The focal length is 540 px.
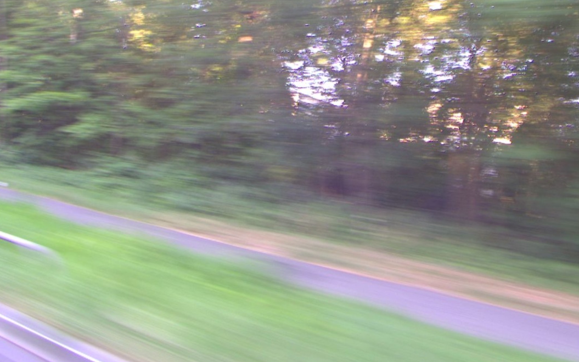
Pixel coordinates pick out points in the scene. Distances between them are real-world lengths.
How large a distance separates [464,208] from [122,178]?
9.21 meters

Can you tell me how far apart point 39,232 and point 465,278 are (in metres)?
5.95

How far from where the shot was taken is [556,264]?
28.0 feet

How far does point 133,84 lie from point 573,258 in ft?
43.5

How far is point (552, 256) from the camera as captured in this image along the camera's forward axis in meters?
9.46

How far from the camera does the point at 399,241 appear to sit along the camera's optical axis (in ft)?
30.4

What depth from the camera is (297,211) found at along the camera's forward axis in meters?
11.3

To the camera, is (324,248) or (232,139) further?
(232,139)

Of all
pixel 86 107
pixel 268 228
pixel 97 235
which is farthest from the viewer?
pixel 86 107

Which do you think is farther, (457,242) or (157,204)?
(157,204)

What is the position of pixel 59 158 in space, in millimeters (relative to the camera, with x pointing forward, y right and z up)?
(20048, -8167, 795)

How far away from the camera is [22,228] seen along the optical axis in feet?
24.0

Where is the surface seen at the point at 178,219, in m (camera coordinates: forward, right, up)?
(10.99, -2.18, -0.73)

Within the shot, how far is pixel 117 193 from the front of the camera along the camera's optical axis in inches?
538

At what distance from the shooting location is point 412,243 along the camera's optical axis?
9.08 m

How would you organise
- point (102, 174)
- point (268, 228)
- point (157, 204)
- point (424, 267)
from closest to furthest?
point (424, 267), point (268, 228), point (157, 204), point (102, 174)

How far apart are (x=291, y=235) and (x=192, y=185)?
15.5ft

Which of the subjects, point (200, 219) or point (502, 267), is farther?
point (200, 219)

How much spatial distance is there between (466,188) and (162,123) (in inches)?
378

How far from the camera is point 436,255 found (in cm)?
887

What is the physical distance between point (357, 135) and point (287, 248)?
4134 millimetres

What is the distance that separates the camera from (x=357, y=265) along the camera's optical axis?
824cm

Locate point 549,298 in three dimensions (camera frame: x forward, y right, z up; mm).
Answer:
(7218, 3575, -1552)
